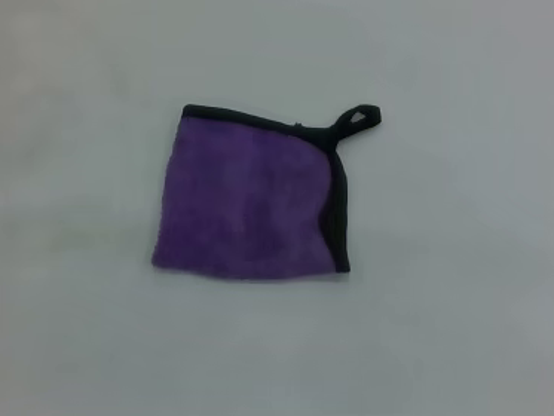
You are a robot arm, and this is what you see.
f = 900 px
which farther the point at 532,23 vs the rag near 253,198 = point at 532,23
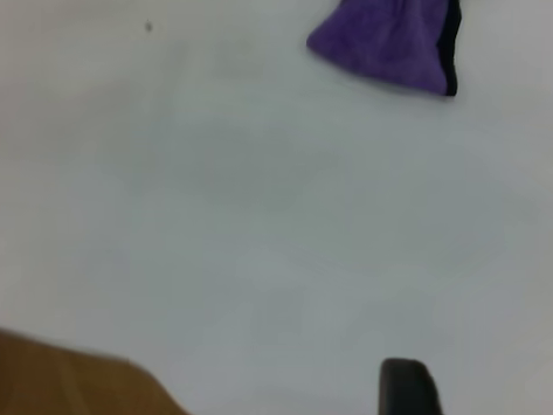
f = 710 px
which farther the point at 97,387 vs the point at 171,239 = point at 97,387
